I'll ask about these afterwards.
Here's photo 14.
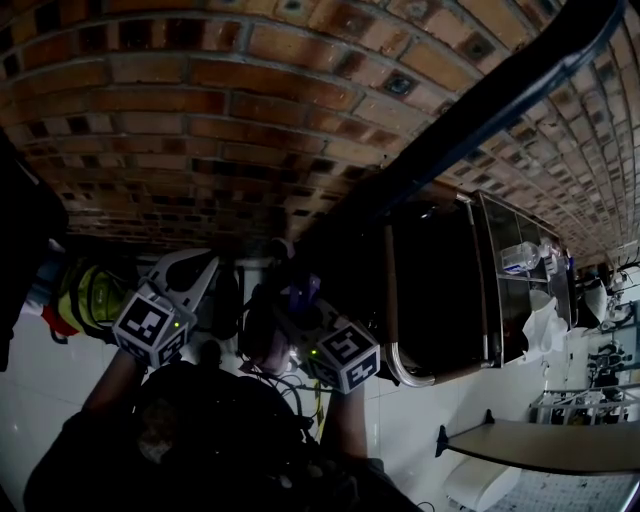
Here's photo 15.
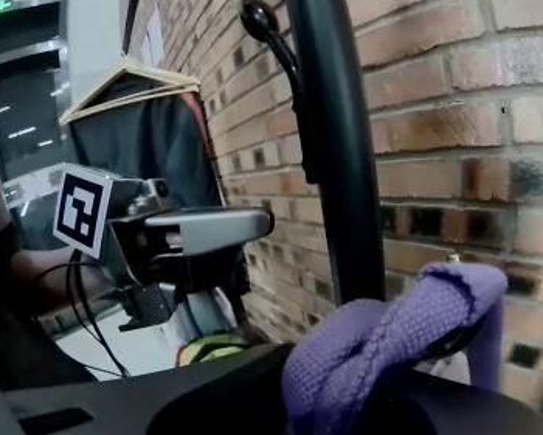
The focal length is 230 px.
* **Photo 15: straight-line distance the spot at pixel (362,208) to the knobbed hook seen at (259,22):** 11 centimetres.
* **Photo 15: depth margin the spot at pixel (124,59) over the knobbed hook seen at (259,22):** 51 centimetres.
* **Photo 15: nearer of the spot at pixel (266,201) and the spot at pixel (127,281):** The spot at pixel (127,281).
